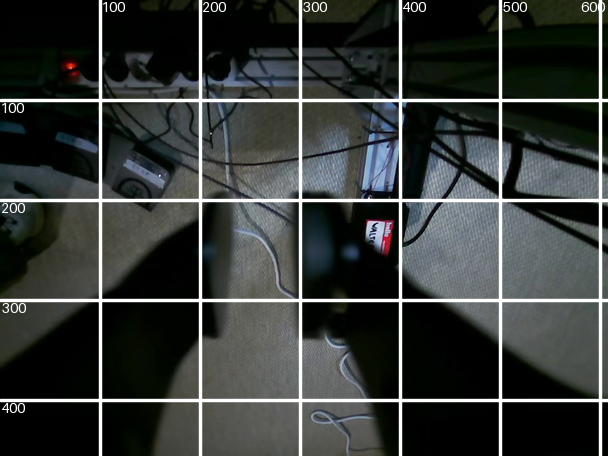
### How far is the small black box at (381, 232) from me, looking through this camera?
That's 67.6 cm.

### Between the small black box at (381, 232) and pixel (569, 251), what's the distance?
48.9 cm

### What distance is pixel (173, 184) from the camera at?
Roughly 73.3 cm from the viewpoint.

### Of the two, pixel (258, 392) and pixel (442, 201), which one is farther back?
Pixel (258, 392) is farther.

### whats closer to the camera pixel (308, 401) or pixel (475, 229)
Pixel (475, 229) is the nearer one.

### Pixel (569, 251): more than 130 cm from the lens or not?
no

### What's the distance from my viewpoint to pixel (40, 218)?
I'd estimate 74.3 cm.

